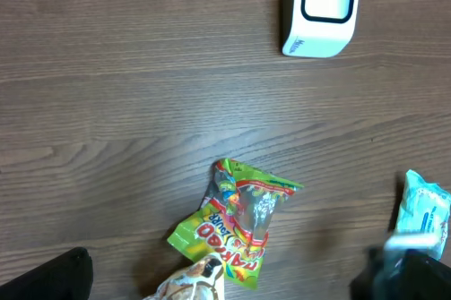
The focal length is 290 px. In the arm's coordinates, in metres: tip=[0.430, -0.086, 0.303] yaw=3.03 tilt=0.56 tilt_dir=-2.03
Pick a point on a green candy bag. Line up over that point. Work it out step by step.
Green candy bag: pixel (242, 218)
Spot straight below the gripper: (192, 200)
Offset right in the picture ≈ 0.061 m
Offset up in the picture ≈ -0.019 m
Picture right, in the arm's axes = (cos(yaw), sin(yaw)) = (cos(3.03), sin(3.03)) = (-0.994, 0.111)
Picture up, in the arm's axes = (-sin(yaw), cos(yaw)) = (-0.111, -0.994)
Move = offset right × picture right + offset up × picture up = 0.061 × (-0.994, 0.111) + (-0.019) × (-0.111, -0.994) = (-0.059, 0.026) m
New position = tip + move = (0.430, -0.086) + (-0.059, 0.026) = (0.371, -0.060) m
Length of the move = √((-0.059)² + 0.026²) = 0.064 m
Lined up already (within 0.02 m)? 0.064 ≥ 0.02, so no
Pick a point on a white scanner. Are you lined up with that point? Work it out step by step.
White scanner: pixel (316, 26)
Spot straight below the gripper: (192, 200)
Offset right in the picture ≈ 0.150 m
Offset up in the picture ≈ 0.228 m
Picture right, in the arm's axes = (cos(yaw), sin(yaw)) = (cos(3.03), sin(3.03)) = (-0.994, 0.111)
Picture up, in the arm's axes = (-sin(yaw), cos(yaw)) = (-0.111, -0.994)
Move = offset right × picture right + offset up × picture up = 0.150 × (-0.994, 0.111) + 0.228 × (-0.111, -0.994) = (-0.174, -0.210) m
New position = tip + move = (0.430, -0.086) + (-0.174, -0.210) = (0.256, -0.296) m
Length of the move = √((-0.174)² + (-0.210)²) = 0.273 m
Lined up (within 0.02 m)? 0.273 ≥ 0.02, so no
